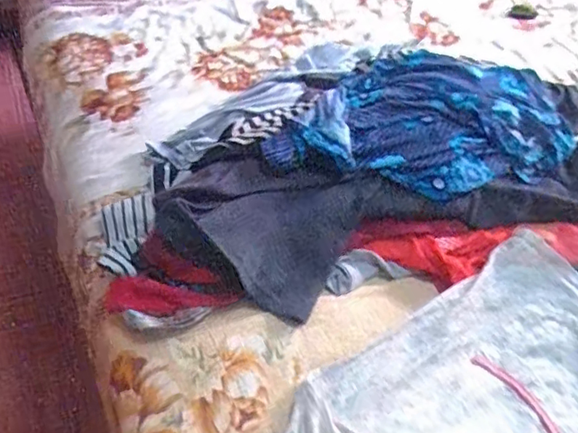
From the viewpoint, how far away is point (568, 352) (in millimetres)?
621

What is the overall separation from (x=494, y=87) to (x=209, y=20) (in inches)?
20.70

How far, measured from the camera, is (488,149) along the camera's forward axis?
719 mm

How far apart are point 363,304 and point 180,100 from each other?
433mm

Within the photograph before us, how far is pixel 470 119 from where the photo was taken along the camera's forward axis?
0.72 m

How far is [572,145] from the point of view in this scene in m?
0.81

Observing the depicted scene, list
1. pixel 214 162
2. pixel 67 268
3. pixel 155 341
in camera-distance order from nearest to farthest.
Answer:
pixel 155 341
pixel 214 162
pixel 67 268

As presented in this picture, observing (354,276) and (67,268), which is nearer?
(354,276)

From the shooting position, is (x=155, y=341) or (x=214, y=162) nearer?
(x=155, y=341)

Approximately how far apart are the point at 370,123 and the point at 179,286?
311 mm

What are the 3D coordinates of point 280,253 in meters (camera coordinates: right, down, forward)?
(-0.010, 0.041, 0.624)

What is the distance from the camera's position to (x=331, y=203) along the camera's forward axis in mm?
662

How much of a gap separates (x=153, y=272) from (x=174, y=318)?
0.06 metres

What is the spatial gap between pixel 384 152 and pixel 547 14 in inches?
26.91

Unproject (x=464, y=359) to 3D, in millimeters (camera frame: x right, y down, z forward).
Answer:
(187, 152, 601)

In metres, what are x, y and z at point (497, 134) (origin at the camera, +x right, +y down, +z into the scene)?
(0.267, -0.106, 0.728)

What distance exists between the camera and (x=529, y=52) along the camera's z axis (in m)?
1.04

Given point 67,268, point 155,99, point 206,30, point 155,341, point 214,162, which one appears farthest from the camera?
point 206,30

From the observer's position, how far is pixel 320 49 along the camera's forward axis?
961 millimetres

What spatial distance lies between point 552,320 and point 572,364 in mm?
50

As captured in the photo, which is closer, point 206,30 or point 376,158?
point 376,158

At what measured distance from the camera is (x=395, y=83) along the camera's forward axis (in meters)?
0.75

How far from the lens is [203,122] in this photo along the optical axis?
0.79 meters
